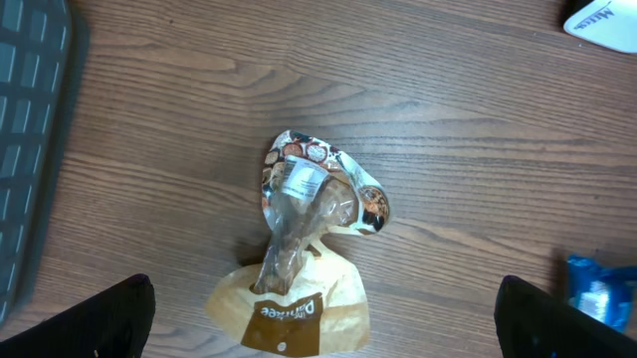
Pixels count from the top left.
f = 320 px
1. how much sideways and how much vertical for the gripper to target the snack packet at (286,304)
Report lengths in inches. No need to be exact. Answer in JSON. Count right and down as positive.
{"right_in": -1, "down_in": 6}
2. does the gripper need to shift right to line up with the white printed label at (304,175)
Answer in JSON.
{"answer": false}
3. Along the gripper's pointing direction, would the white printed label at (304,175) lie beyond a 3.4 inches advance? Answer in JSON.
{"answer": true}
